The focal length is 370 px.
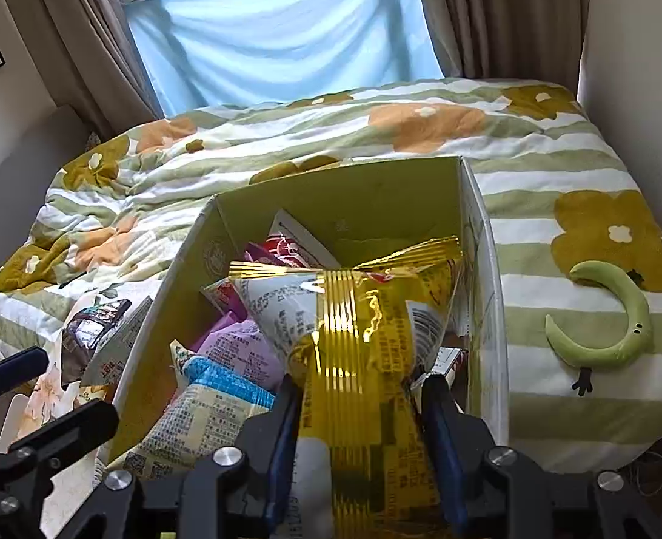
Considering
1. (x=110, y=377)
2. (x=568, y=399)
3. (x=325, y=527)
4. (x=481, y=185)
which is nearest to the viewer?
(x=325, y=527)

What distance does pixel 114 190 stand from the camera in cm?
116.9

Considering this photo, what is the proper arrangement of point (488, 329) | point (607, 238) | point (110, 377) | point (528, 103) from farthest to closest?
point (528, 103) → point (607, 238) → point (110, 377) → point (488, 329)

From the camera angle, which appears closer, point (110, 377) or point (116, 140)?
point (110, 377)

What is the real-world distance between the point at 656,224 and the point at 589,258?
209 millimetres

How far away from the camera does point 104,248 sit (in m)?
0.99

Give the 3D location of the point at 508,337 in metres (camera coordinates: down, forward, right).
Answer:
(0.097, 0.494, 0.258)

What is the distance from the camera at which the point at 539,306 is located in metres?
0.51

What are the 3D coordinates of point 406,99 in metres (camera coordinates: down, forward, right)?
(-0.509, 1.011, 0.215)

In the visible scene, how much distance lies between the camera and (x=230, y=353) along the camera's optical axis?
248 mm

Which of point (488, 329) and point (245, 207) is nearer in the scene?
point (488, 329)

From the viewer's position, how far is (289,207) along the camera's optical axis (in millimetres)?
362

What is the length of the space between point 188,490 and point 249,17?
161.5 cm

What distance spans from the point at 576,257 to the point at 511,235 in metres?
0.13

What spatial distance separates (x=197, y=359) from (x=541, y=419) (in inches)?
18.11

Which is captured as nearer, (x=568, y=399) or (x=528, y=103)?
(x=568, y=399)

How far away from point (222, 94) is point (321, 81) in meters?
0.46

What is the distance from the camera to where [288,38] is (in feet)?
4.25

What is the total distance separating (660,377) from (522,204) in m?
0.41

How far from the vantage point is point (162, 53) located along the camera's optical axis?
1362 mm

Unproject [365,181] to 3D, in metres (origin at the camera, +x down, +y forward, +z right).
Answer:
(-0.081, 0.336, 0.031)

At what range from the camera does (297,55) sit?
1346 mm

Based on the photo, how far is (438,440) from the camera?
0.08 metres
